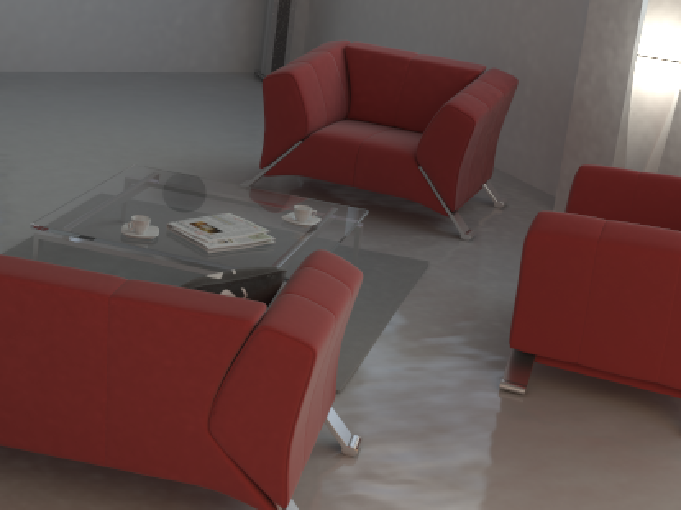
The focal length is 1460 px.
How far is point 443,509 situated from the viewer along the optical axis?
4.67 m

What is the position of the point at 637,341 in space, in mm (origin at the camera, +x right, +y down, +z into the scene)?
(1111, 323, 5509)

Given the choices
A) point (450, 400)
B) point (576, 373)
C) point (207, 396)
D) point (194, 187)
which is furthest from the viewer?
point (194, 187)

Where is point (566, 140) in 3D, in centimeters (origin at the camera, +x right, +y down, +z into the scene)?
(124, -63, 797)

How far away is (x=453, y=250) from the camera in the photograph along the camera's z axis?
7.22 meters

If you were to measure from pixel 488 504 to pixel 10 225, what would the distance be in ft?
9.75

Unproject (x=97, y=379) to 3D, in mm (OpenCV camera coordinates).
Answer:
(-693, 355, 4155)

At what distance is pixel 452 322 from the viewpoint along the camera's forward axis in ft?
20.5

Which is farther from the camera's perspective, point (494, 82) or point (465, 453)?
point (494, 82)

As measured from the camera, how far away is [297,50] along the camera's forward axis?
10.8m

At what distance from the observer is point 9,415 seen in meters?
4.28

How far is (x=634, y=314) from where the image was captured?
5.48 metres

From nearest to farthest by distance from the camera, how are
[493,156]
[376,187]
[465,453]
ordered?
[465,453] < [376,187] < [493,156]

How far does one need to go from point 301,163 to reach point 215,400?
3.53m

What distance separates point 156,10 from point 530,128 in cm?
301

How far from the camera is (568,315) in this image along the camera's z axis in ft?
18.3

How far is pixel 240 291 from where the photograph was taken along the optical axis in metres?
4.37

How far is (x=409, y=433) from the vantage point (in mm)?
5160

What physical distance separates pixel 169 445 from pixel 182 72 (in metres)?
6.43

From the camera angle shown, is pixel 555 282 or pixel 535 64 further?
pixel 535 64

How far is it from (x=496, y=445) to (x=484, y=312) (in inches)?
52.6

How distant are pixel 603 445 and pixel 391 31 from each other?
5.01 meters

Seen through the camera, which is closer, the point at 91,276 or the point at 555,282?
the point at 91,276
